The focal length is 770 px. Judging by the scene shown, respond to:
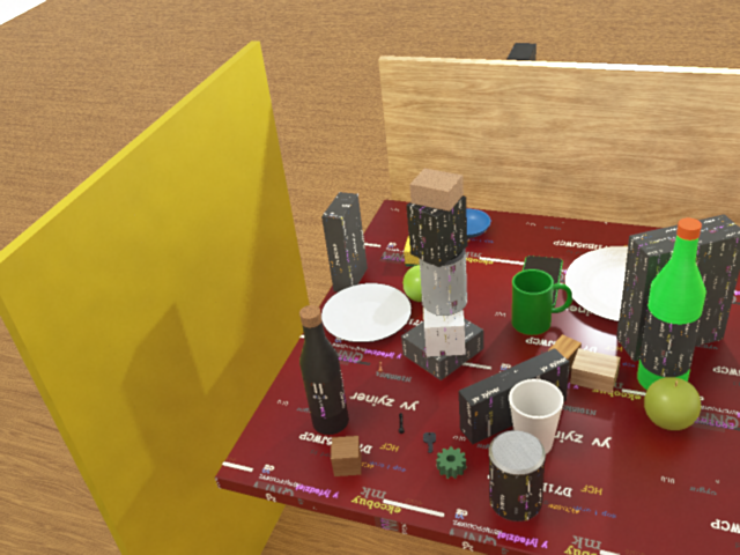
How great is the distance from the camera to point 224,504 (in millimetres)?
1778

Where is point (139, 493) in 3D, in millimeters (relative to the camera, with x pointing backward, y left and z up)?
(-1447, 432, -404)

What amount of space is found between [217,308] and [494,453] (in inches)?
31.23

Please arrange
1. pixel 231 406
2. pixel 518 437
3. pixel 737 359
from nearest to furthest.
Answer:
pixel 518 437 → pixel 737 359 → pixel 231 406

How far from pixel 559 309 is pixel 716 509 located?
17.09 inches

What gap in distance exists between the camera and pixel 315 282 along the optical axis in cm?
290.7

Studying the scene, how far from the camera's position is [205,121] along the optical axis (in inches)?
58.85

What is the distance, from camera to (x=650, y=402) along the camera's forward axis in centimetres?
115.2

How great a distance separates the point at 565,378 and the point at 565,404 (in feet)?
0.173

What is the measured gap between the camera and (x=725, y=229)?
1196 millimetres

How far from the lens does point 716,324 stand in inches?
50.60

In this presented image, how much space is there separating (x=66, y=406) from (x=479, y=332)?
0.683 meters

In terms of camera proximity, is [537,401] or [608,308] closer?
[537,401]

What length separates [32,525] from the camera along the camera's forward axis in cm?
214.7

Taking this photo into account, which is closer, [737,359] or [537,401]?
[537,401]

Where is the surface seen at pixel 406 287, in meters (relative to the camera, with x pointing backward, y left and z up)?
(-1.446, -0.068, -0.018)

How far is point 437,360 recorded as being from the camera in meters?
1.277

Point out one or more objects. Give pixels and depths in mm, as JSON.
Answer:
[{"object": "can", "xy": [444, 286], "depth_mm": 1221}, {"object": "bottle", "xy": [673, 311], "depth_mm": 1125}, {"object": "mug", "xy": [537, 305], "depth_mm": 1327}, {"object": "gear", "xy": [451, 463], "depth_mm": 1137}]
